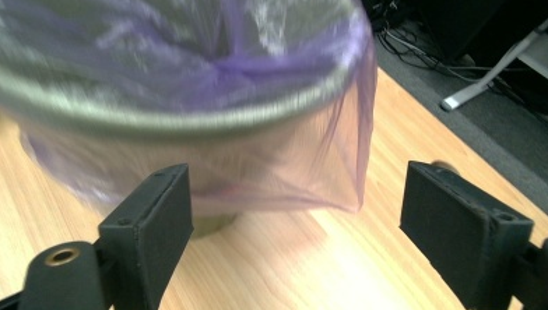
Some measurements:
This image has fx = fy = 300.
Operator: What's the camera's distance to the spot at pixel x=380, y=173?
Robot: 15.1 inches.
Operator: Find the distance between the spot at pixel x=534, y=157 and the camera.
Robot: 60.0 inches.
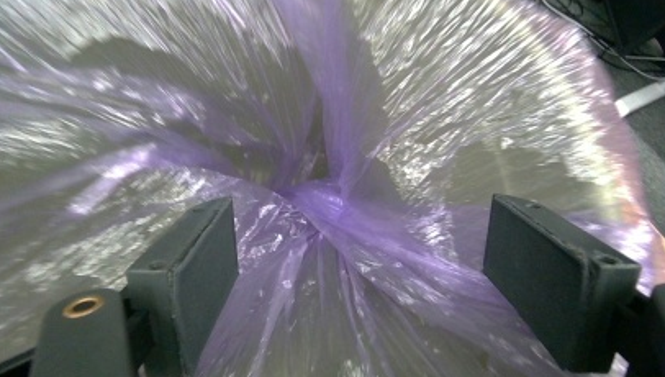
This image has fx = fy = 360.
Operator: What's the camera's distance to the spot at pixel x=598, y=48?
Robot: 59.6 inches.
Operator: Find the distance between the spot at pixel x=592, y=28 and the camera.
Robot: 60.9 inches.
